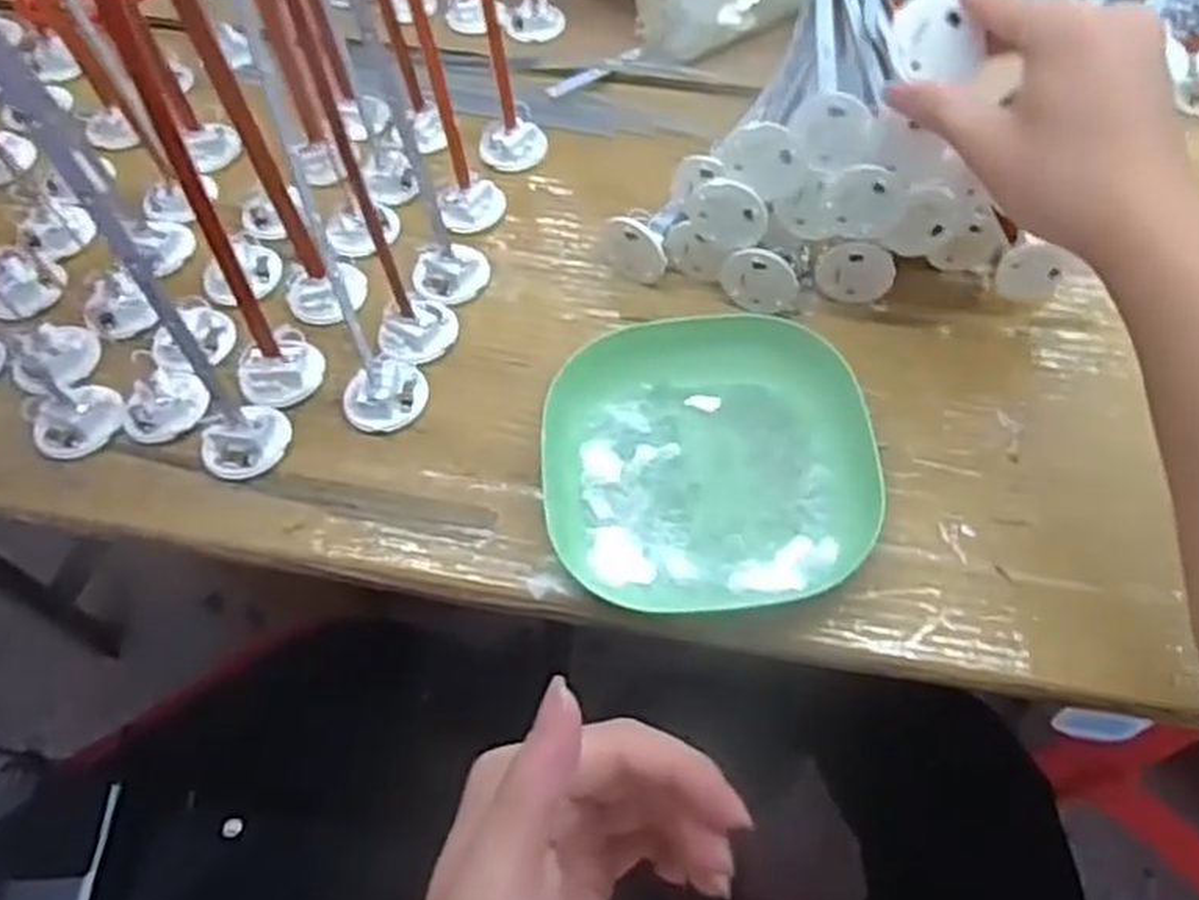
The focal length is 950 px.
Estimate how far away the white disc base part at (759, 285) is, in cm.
47.4
